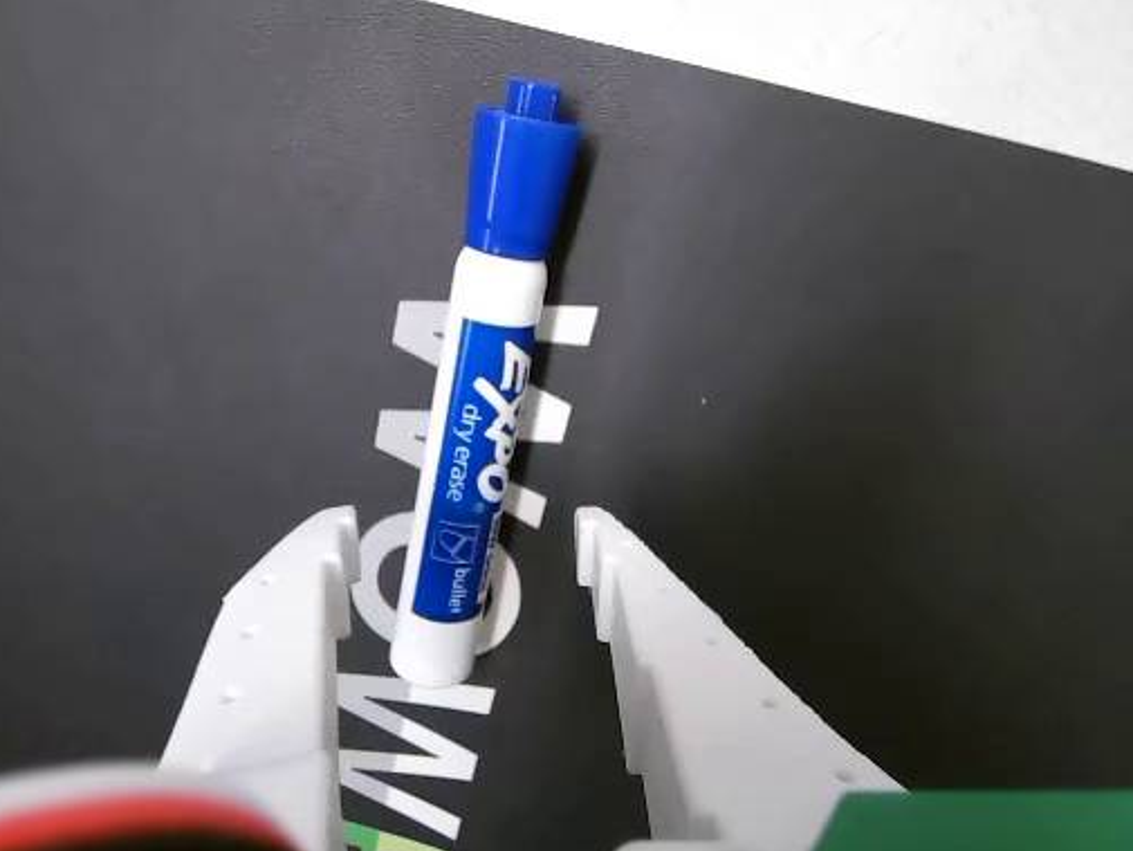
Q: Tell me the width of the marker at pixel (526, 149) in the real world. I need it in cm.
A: 1.6 centimetres
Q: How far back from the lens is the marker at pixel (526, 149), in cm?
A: 13.1 centimetres
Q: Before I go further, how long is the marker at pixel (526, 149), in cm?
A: 12.5 centimetres
